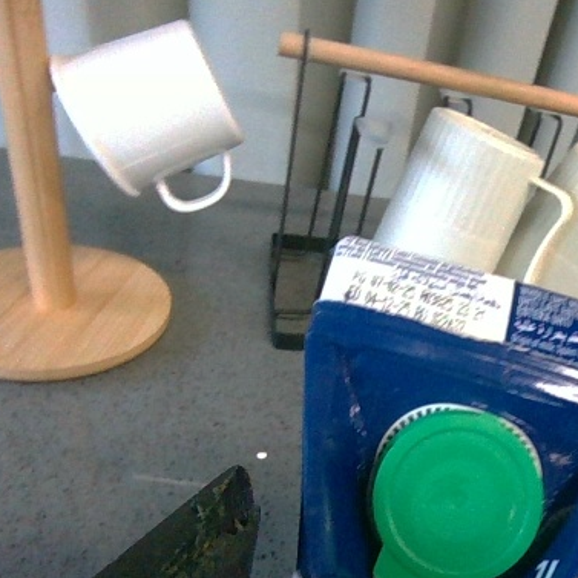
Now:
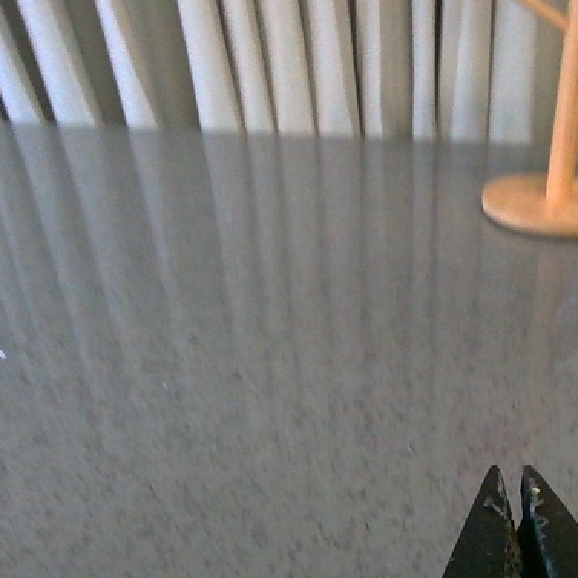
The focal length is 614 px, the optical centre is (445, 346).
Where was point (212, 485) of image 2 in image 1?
out of view
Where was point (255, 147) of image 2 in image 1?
out of view
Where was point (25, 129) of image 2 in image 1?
out of view
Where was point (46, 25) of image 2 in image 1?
out of view
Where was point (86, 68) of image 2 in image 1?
out of view
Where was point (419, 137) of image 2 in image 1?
out of view
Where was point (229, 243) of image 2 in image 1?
out of view
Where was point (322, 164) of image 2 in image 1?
out of view
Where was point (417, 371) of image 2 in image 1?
out of view
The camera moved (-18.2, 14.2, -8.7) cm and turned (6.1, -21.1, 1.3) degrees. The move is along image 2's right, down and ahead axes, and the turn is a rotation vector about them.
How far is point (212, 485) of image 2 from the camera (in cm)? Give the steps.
In image 1: out of view, so can't triangulate
Depth: about 23.6 cm
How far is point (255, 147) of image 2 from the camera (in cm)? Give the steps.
In image 1: out of view, so can't triangulate
Depth: about 65.4 cm
